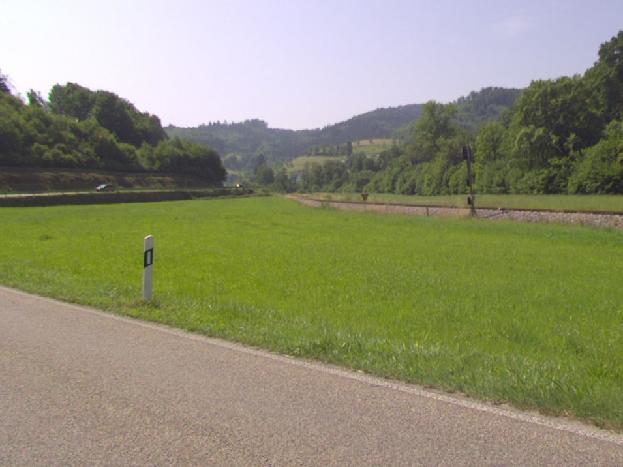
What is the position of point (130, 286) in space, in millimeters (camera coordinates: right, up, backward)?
(-3937, -1102, -15252)

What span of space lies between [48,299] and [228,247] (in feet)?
50.9

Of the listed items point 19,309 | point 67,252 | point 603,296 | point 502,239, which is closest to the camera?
point 19,309

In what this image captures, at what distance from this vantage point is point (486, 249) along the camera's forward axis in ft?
70.0

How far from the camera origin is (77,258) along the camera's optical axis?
2345 centimetres

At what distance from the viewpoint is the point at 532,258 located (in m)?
17.6

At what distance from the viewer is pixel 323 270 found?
56.7ft

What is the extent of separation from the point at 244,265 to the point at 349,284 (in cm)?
575

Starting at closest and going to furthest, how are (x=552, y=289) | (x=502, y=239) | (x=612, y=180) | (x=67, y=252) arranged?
(x=552, y=289)
(x=502, y=239)
(x=67, y=252)
(x=612, y=180)

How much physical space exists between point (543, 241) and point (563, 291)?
1165 centimetres

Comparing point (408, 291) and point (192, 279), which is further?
point (192, 279)

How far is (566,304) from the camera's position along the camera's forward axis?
1053cm

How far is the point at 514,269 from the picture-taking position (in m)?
15.3

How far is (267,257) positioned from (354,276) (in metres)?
6.24

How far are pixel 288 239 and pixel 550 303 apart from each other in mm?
19422

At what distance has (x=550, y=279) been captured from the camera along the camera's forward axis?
1333cm

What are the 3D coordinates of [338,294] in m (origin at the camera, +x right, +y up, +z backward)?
(0.56, -1.17, -13.07)

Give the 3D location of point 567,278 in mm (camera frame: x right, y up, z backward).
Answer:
(5505, -963, -13448)

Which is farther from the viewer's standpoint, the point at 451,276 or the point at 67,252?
the point at 67,252

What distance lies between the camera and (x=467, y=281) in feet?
44.0

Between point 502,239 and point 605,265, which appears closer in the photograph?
point 605,265

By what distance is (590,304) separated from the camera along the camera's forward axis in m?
10.3

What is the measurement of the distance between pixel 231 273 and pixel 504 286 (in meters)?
7.78
